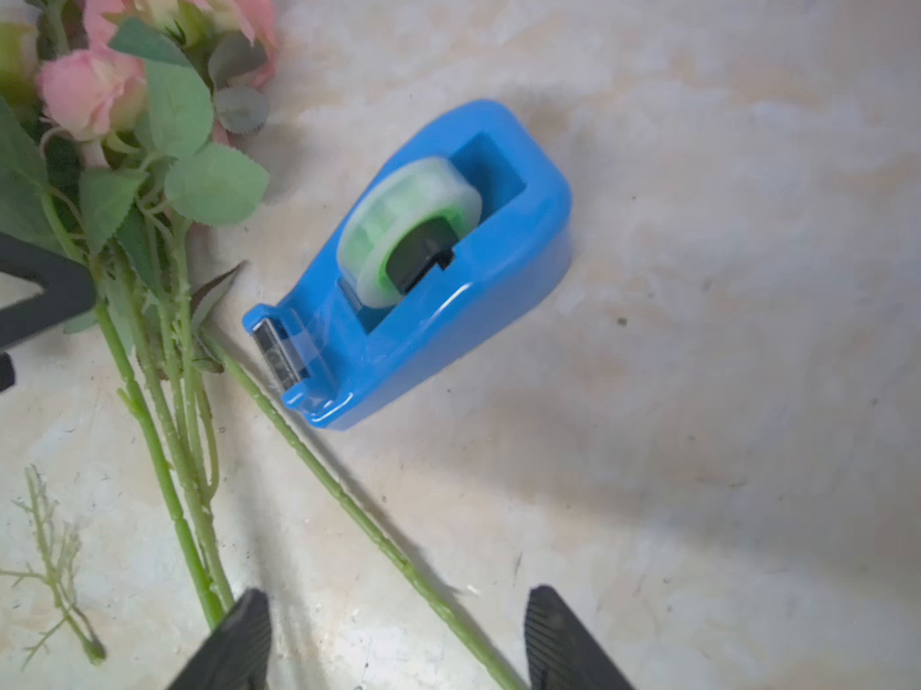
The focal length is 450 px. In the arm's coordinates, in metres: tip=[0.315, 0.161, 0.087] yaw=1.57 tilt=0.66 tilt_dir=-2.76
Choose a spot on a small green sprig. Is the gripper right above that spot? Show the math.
Small green sprig: pixel (57, 537)
Spot straight below the gripper: (460, 505)
Offset right in the image ≈ -0.199 m
Offset up in the image ≈ -0.027 m
Image right, in the arm's axes = (cos(yaw), sin(yaw)) = (cos(1.57), sin(1.57)) = (0.001, 1.000)
Image up, in the arm's axes = (-sin(yaw), cos(yaw)) = (-1.000, 0.001)
Move = offset right * image right + offset up * image up = -0.199 * (0.001, 1.000) + (-0.027) * (-1.000, 0.001) = (0.027, -0.199) m
Target = tip + move = (0.315, 0.161) + (0.027, -0.199) = (0.342, -0.038) m
Length of the move = sqrt(0.027^2 + (-0.199)^2) = 0.201 m
Lined up (within 0.02 m)? 0.201 >= 0.02, so no
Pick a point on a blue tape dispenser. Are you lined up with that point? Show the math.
Blue tape dispenser: pixel (445, 253)
Spot straight below the gripper: (460, 505)
Offset right in the image ≈ 0.005 m, after correcting for the viewing angle (in raw pixels, the point is left of the landing spot)
Offset up in the image ≈ 0.076 m
Image right, in the arm's axes = (cos(yaw), sin(yaw)) = (cos(1.57), sin(1.57)) = (0.001, 1.000)
Image up, in the arm's axes = (-sin(yaw), cos(yaw)) = (-1.000, 0.001)
Move = offset right * image right + offset up * image up = 0.005 * (0.001, 1.000) + 0.076 * (-1.000, 0.001) = (-0.076, 0.005) m
Target = tip + move = (0.315, 0.161) + (-0.076, 0.005) = (0.239, 0.166) m
Length of the move = sqrt((-0.076)^2 + 0.005^2) = 0.076 m
Lined up (within 0.02 m)? 0.076 >= 0.02, so no
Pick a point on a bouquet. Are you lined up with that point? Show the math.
Bouquet: pixel (34, 67)
Spot straight below the gripper: (460, 505)
Offset right in the image ≈ -0.154 m
Offset up in the image ≈ 0.155 m
Image right, in the arm's axes = (cos(yaw), sin(yaw)) = (cos(1.57), sin(1.57)) = (0.001, 1.000)
Image up, in the arm's axes = (-sin(yaw), cos(yaw)) = (-1.000, 0.001)
Move = offset right * image right + offset up * image up = -0.154 * (0.001, 1.000) + 0.155 * (-1.000, 0.001) = (-0.155, -0.154) m
Target = tip + move = (0.315, 0.161) + (-0.155, -0.154) = (0.160, 0.007) m
Length of the move = sqrt((-0.155)^2 + (-0.154)^2) = 0.218 m
Lined up (within 0.02 m)? 0.218 >= 0.02, so no
